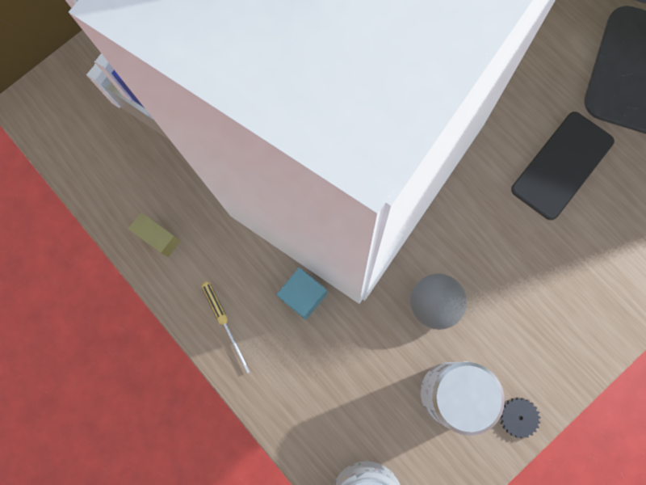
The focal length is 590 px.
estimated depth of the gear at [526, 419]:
70 cm
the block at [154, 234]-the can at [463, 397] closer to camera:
The can
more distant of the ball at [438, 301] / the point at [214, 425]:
The point at [214, 425]
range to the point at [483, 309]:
73 cm
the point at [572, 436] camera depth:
146 cm
